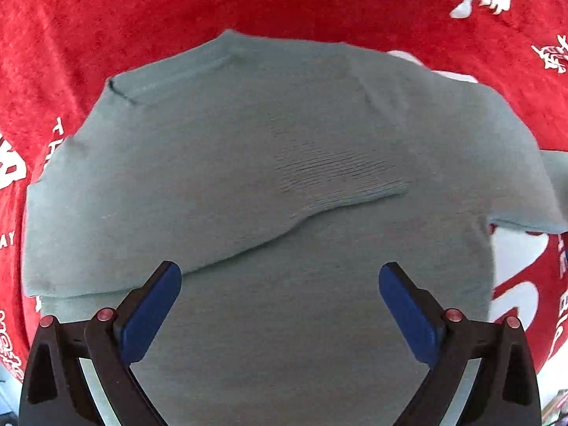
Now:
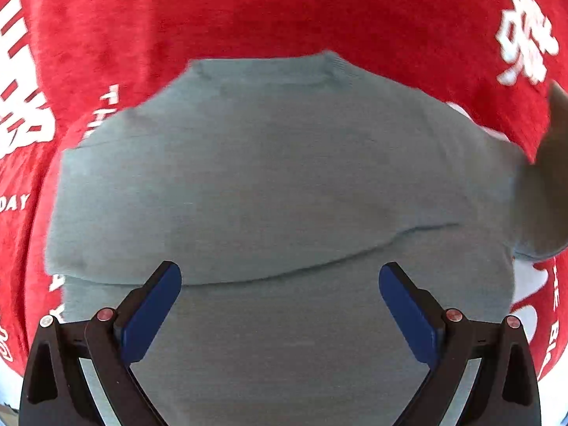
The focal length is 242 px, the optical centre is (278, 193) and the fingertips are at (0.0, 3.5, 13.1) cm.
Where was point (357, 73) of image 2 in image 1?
[263, 44]
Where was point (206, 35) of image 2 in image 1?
[110, 53]
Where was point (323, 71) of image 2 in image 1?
[227, 52]
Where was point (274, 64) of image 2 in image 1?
[177, 61]
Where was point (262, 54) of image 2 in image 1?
[164, 54]
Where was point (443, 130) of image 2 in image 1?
[379, 84]
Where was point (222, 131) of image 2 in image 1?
[145, 138]
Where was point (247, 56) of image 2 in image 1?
[151, 60]
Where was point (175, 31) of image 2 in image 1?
[83, 58]
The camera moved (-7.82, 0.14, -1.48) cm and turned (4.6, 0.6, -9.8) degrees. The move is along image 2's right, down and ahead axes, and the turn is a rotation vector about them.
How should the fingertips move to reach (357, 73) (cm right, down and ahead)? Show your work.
Match in image 1: (263, 44)
Lens distortion: too large to triangulate
Estimated depth ≈ 23.9 cm
Right of the camera ≈ 9.0 cm
Down from the camera ≈ -13.6 cm
Offset = (right, down, depth) - fingertips = (9.0, -13.6, 23.9) - (0.0, 3.5, 13.1) = (9.0, -17.1, 10.8) cm
Between the fingers? no
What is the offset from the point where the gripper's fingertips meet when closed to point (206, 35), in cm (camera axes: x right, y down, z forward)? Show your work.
Match in image 1: (110, 53)
Lens distortion: too large to triangulate
Estimated depth ≈ 20.3 cm
Right of the camera ≈ -7.4 cm
Down from the camera ≈ -16.2 cm
Offset = (right, down, depth) - fingertips = (-7.4, -16.2, 20.3) - (0.0, 3.5, 13.1) = (-7.4, -19.7, 7.2) cm
Between the fingers? no
